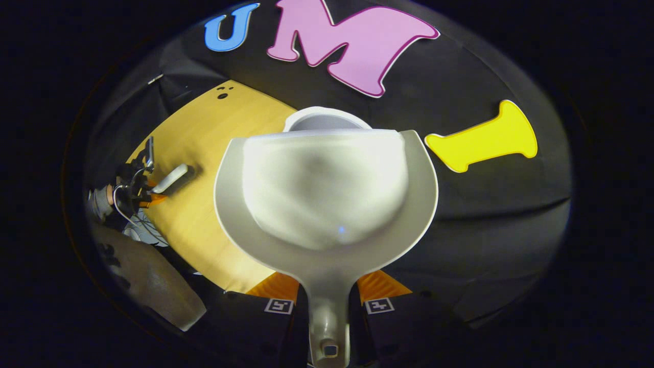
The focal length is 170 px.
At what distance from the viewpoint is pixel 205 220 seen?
404 mm

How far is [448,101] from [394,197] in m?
0.276

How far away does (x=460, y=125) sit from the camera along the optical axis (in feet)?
0.798

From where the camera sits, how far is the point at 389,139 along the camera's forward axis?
0.553 ft

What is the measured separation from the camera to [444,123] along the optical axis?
273 mm

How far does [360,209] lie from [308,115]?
0.283 m

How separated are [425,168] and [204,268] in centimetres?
61.7

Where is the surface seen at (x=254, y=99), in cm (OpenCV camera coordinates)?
(-34.3, -46.8, 60.5)

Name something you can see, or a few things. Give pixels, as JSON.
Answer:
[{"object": "handle", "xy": [170, 179]}]

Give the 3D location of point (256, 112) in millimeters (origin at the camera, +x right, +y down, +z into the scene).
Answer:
(-308, -370, 584)

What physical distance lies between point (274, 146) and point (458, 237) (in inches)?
26.91

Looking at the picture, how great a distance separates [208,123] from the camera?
1.651 feet

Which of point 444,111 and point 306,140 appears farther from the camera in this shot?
point 444,111

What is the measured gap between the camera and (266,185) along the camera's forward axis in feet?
0.549

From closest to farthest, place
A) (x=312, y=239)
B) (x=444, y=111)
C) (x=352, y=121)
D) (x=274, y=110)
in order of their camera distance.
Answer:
(x=312, y=239)
(x=444, y=111)
(x=352, y=121)
(x=274, y=110)

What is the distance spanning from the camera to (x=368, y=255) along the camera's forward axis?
0.127m

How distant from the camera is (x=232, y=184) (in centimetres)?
15.2

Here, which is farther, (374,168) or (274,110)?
(274,110)
